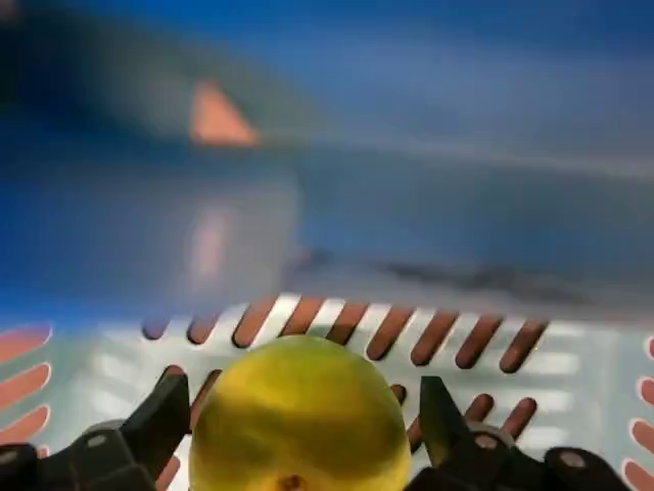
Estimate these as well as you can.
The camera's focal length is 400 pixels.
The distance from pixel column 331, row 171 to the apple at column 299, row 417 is 10.7 cm.
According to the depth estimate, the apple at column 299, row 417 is 12.5 cm from the camera.
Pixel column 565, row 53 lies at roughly 17.6 cm from the camera.
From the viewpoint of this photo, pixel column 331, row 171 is 18.3 cm away.
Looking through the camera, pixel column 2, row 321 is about 14.9 cm away.
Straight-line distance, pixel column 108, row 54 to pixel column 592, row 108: 22.1 cm.
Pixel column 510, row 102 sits 17.9 cm from the camera.
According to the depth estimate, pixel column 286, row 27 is 17.6 cm from the camera.
